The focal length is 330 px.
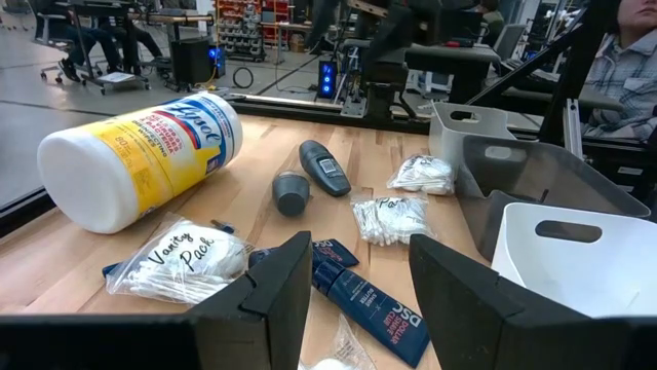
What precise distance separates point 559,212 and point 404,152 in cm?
32.3

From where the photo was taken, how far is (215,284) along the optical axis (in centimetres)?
26.7

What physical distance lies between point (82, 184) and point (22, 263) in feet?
0.295

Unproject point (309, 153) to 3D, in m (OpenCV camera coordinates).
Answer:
(-0.032, -0.051, 0.494)

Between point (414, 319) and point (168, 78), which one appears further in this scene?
point (168, 78)

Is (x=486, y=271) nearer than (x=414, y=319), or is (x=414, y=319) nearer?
(x=486, y=271)

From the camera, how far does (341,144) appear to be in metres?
0.591

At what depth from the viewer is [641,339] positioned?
36mm

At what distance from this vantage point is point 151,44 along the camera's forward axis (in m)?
3.426

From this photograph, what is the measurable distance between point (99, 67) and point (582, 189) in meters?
4.182

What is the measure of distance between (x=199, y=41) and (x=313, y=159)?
3.390m

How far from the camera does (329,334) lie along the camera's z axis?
0.854ft

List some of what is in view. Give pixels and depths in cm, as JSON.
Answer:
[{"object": "white packet", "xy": [181, 260], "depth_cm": 27.3}]

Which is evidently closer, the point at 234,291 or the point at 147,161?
the point at 234,291

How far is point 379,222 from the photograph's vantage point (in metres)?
0.373

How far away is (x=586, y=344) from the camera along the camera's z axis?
4.2cm

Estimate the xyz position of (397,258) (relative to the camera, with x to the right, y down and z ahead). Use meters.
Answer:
(0.070, 0.074, 0.349)

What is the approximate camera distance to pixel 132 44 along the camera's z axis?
10.772 feet
